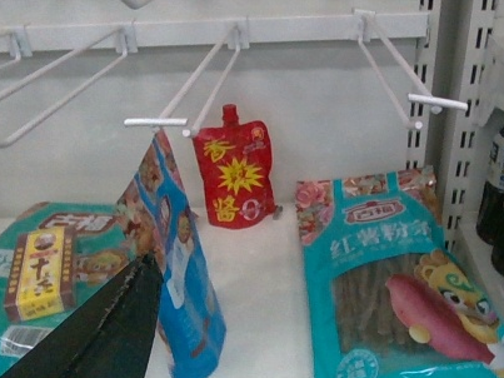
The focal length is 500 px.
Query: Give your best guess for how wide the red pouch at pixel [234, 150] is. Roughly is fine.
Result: The span of the red pouch at pixel [234, 150] from edge to edge is 9 centimeters.
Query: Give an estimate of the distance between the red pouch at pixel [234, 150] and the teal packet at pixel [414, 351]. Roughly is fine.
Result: The straight-line distance between the red pouch at pixel [234, 150] and the teal packet at pixel [414, 351] is 33 centimeters.
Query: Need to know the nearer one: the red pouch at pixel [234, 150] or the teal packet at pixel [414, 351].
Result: In the depth comparison of the red pouch at pixel [234, 150] and the teal packet at pixel [414, 351], the closer one is the teal packet.
